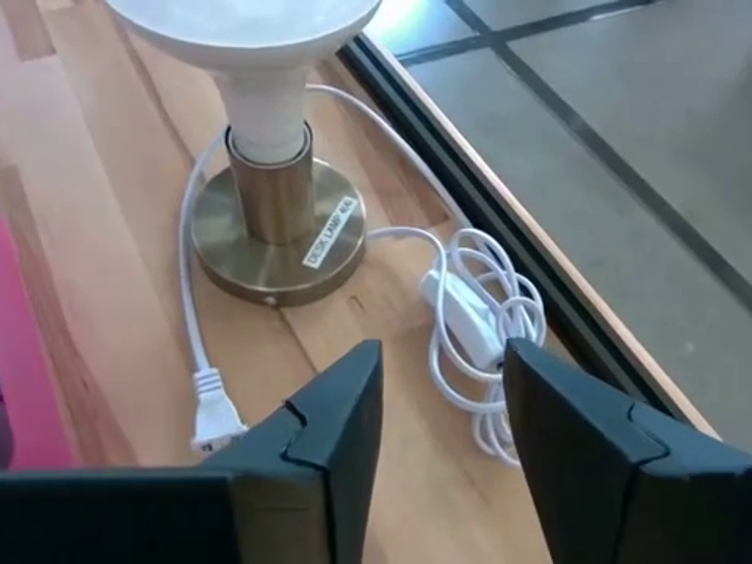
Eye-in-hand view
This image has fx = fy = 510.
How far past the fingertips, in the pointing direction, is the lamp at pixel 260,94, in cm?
10.7 cm
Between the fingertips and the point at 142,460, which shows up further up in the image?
the fingertips
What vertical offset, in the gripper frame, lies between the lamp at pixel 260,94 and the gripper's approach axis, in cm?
up by 5.3 cm
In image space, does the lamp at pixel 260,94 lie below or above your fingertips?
above
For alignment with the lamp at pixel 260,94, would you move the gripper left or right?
left
